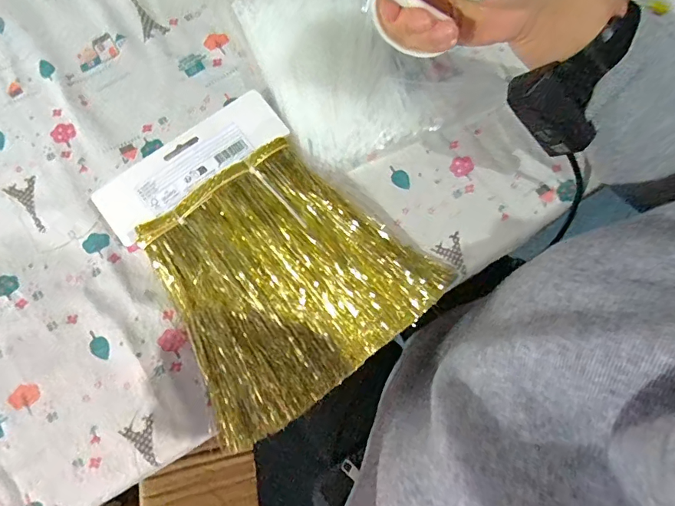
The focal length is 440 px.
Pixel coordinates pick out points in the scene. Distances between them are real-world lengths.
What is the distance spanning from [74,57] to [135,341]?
274mm

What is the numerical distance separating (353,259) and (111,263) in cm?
19.8

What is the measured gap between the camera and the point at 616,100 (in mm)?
310

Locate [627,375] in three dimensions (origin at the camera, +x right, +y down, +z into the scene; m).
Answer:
(0.132, 0.056, 0.201)

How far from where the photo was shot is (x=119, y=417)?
33.3 cm

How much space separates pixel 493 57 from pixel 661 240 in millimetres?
234

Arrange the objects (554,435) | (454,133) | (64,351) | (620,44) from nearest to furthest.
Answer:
1. (554,435)
2. (620,44)
3. (64,351)
4. (454,133)

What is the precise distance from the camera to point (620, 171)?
0.343m

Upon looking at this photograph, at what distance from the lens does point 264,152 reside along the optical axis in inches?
14.09

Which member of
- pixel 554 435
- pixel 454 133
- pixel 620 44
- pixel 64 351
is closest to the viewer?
pixel 554 435

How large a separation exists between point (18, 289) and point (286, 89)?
276 mm

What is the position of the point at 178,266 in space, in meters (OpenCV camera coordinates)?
(-0.123, 0.010, 0.342)

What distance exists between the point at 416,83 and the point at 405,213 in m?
0.121

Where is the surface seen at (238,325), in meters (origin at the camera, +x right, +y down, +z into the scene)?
(-0.075, 0.055, 0.334)

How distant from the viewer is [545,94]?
1.038 feet

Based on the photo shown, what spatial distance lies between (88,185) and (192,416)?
0.214 m

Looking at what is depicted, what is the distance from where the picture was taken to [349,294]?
339 millimetres

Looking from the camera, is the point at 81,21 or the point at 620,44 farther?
the point at 81,21

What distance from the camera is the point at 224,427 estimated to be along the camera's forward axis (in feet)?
1.079

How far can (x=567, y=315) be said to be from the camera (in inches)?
9.44

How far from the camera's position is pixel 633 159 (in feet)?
1.089

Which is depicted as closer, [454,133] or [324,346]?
[324,346]

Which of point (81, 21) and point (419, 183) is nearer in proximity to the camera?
point (419, 183)
